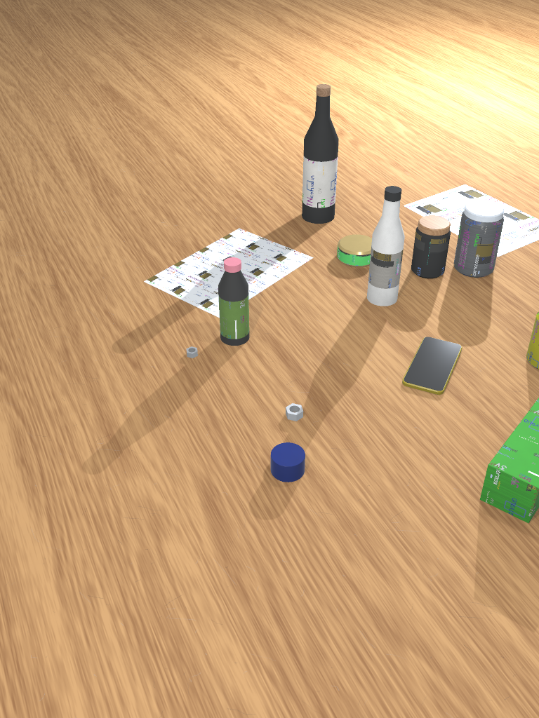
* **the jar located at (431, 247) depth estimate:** 155cm.
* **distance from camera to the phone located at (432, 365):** 136cm.
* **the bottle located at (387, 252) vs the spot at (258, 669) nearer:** The spot at (258, 669).
